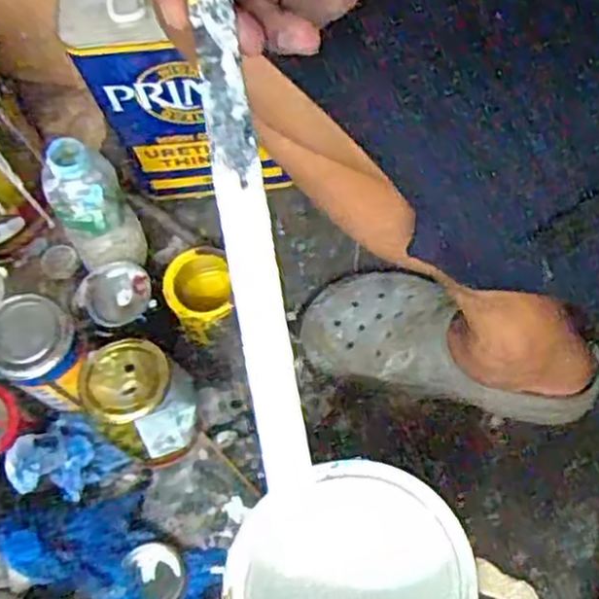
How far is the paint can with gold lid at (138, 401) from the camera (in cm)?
67.4
